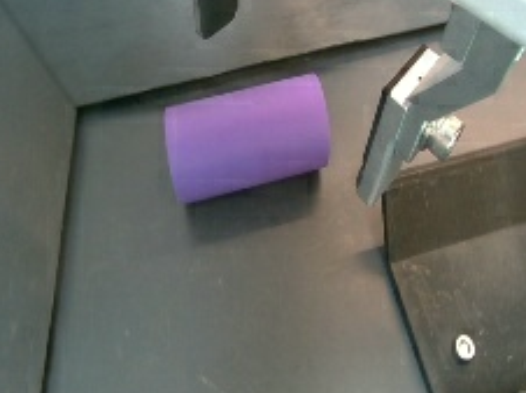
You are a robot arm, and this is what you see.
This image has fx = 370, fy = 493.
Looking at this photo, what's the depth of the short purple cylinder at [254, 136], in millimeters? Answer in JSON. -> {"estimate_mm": 223}
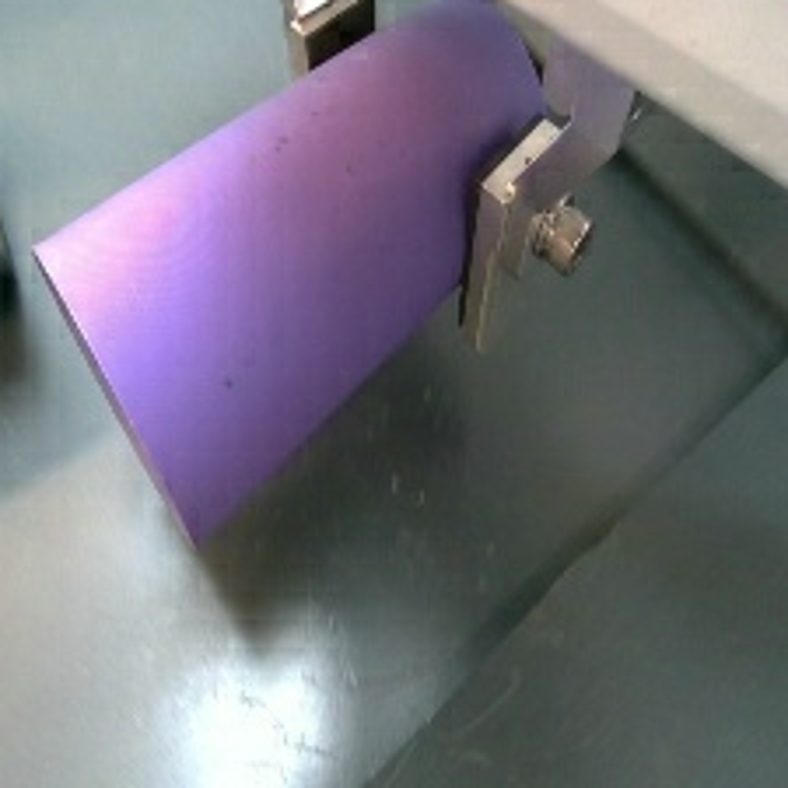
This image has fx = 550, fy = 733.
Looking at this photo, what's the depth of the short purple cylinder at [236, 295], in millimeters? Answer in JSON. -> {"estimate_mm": 99}
